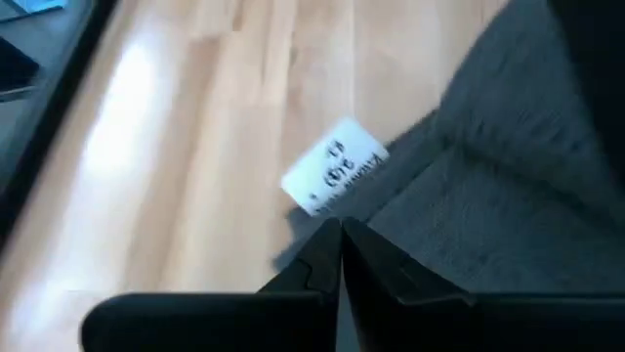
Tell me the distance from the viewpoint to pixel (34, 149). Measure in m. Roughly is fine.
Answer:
0.20
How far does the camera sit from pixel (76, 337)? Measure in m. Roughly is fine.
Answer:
0.15
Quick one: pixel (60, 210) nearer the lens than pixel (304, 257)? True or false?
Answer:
False
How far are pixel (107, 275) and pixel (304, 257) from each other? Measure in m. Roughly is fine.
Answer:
0.14
